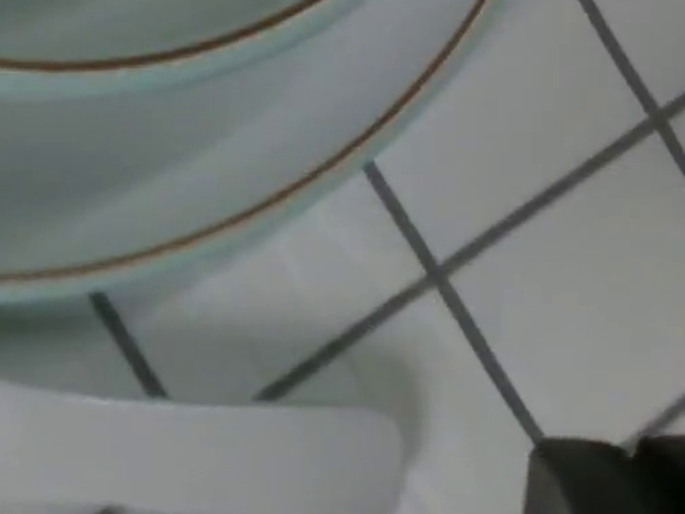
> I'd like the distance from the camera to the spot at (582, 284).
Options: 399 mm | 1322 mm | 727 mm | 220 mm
220 mm
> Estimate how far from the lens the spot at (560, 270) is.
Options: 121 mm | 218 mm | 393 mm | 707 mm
218 mm
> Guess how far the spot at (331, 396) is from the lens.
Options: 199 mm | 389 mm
199 mm
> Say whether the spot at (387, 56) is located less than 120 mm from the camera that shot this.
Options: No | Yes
No
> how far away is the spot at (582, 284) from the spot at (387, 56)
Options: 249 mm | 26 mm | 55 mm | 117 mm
55 mm
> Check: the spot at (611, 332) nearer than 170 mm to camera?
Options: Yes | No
No
